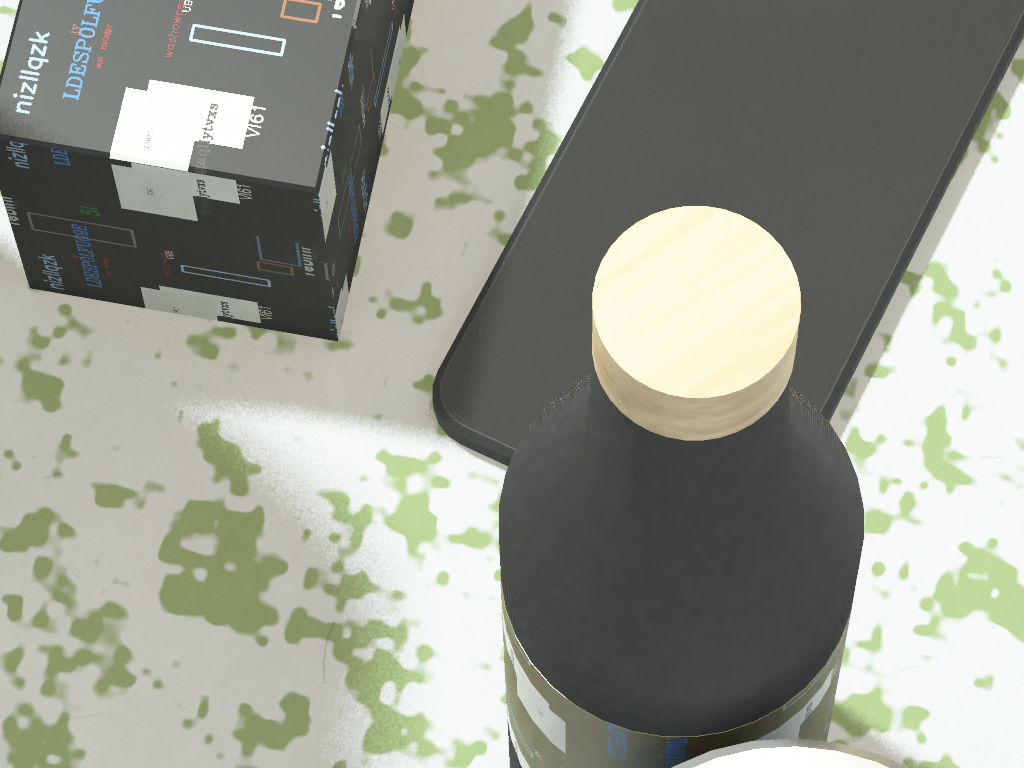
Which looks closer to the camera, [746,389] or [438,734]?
[746,389]

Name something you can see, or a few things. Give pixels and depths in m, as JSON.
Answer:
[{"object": "bottle", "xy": [678, 517], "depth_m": 0.657}]

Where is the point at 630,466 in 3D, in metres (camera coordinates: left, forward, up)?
(-0.018, 0.647, -0.012)

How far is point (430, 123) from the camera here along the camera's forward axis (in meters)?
0.883

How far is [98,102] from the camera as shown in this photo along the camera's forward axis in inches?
31.65

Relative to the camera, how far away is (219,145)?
2.626ft

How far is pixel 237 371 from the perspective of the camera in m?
0.864

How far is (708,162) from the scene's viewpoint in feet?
2.855

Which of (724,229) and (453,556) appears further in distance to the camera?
(453,556)

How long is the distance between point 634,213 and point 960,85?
7.2cm

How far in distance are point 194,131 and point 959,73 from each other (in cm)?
16.9

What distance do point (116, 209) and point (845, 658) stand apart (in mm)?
166

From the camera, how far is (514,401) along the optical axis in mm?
852

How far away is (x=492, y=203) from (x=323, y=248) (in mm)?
65

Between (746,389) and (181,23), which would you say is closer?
(746,389)

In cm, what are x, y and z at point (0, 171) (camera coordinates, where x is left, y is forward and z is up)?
(9.7, 81.6, 4.0)

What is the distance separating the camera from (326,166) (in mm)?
801

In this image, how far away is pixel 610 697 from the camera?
2.305ft
